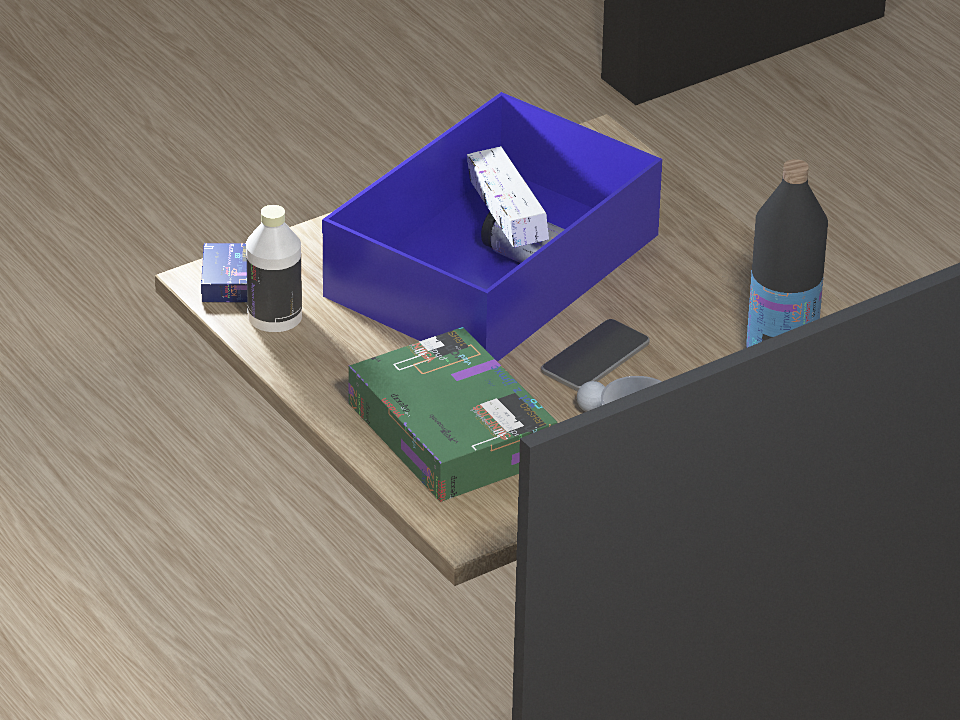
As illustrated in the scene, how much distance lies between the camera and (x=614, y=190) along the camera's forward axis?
4.901 metres

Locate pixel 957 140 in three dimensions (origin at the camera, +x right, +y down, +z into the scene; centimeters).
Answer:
(82.1, -37.7, 640.3)

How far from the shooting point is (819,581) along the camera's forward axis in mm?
4492

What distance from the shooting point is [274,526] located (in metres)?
5.532

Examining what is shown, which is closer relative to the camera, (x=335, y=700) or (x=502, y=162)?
(x=502, y=162)

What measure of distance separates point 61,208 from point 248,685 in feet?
4.067

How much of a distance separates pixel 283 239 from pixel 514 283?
0.294 m

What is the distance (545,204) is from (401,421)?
582 millimetres

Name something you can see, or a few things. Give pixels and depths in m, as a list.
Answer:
- box [447,411]: 4.486 m

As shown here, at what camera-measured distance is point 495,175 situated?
4.823 metres

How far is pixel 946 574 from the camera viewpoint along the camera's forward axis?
15.209 feet

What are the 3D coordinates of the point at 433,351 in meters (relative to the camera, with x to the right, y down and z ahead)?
(-0.057, -0.010, 4.583)

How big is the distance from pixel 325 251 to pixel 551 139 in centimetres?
38.4

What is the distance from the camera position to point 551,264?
468.8 cm

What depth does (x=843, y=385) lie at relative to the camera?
4.322 meters

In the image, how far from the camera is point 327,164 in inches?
248.49

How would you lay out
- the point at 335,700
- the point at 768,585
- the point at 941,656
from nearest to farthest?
1. the point at 768,585
2. the point at 941,656
3. the point at 335,700
